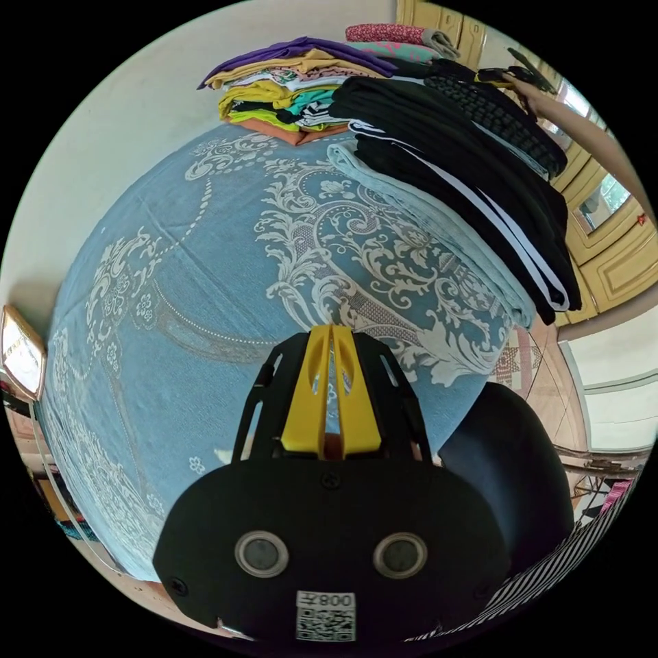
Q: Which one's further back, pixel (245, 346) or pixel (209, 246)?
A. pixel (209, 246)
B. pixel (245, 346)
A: A
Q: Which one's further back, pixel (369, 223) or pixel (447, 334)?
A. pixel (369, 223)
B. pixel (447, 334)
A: A
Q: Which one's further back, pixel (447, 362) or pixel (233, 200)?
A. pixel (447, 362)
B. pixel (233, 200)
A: B
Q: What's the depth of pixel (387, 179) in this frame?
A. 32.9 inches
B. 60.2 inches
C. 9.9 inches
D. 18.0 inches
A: C
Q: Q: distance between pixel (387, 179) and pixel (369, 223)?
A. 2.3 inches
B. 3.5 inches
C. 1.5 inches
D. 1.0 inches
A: B
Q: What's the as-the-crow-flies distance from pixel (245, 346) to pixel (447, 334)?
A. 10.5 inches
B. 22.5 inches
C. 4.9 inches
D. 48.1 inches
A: A
